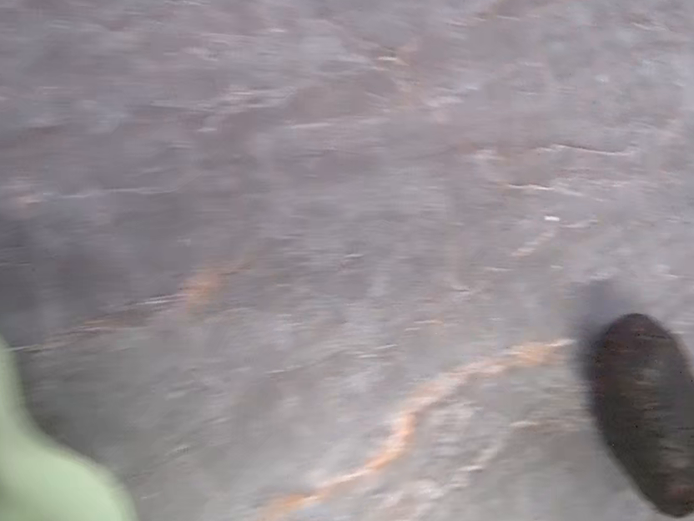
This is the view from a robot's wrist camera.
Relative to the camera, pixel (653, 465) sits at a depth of 23.8 cm.
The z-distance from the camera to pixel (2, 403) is 19.0 cm.
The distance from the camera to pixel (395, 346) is 27.4 cm.
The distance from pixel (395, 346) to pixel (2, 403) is 15.7 cm.
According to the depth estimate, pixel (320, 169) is 28.7 cm from the camera.
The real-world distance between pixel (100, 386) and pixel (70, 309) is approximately 3.5 cm.
